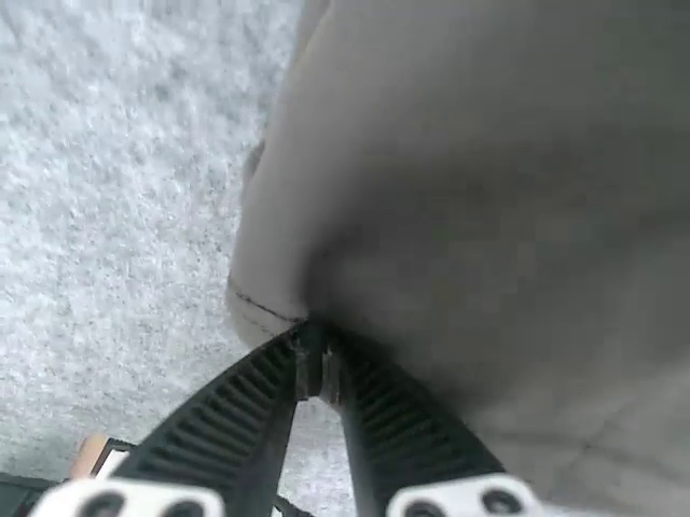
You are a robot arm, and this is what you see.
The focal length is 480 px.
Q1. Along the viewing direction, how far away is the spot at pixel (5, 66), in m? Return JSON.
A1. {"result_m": 0.150}

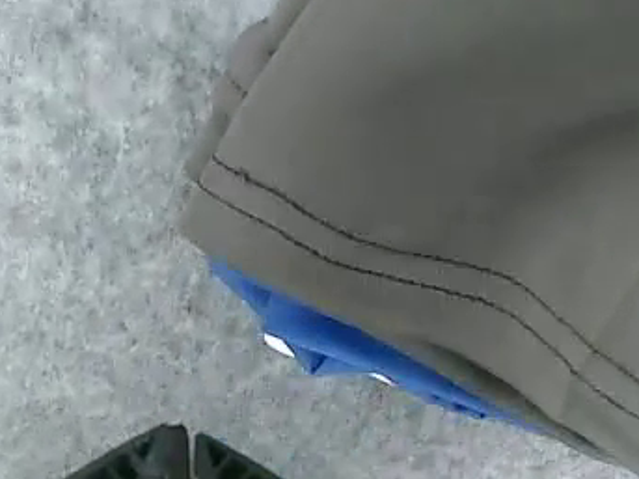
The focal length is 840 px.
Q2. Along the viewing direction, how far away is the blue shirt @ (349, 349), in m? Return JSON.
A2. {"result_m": 0.206}

